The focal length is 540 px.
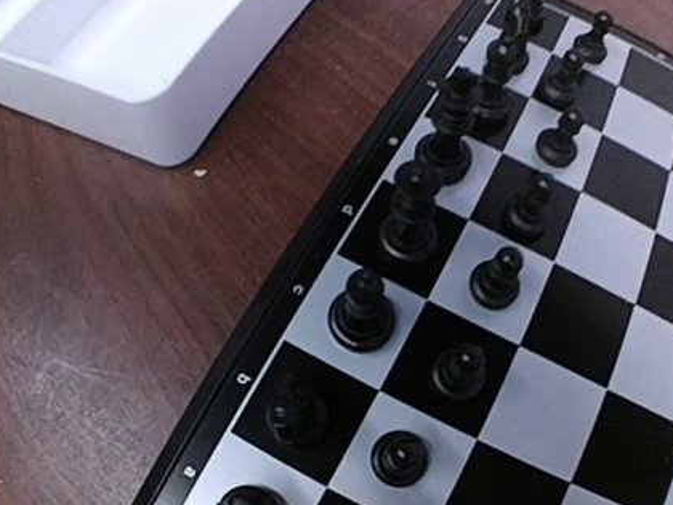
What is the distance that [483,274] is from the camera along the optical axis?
0.513ft

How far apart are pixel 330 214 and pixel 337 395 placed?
0.059 meters

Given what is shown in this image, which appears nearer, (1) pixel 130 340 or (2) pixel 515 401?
(2) pixel 515 401

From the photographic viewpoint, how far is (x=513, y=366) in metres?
0.153

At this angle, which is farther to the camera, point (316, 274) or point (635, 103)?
point (635, 103)

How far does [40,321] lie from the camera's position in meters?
0.180

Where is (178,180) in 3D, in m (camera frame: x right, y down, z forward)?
(-0.061, -0.028, 0.203)

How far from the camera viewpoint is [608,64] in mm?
206

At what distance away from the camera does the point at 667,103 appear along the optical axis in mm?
198

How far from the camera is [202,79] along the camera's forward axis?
0.188 meters

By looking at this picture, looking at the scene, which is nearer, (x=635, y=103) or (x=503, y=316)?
(x=503, y=316)

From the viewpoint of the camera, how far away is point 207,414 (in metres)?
0.151

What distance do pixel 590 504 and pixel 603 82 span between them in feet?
0.542

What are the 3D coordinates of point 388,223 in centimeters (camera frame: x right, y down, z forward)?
(1.6, -0.9, 16.4)

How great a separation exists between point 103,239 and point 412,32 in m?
0.160

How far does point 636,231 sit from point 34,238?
0.227 m

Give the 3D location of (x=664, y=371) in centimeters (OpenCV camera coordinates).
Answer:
(10.4, 3.8, 14.9)

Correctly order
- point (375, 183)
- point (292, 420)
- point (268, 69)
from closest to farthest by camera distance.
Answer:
point (292, 420) < point (375, 183) < point (268, 69)

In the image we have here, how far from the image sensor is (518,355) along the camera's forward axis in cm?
15.4

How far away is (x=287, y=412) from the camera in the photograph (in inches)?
5.43

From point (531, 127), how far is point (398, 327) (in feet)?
0.305

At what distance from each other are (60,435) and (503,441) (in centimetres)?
14.4

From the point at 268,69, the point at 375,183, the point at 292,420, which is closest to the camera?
the point at 292,420
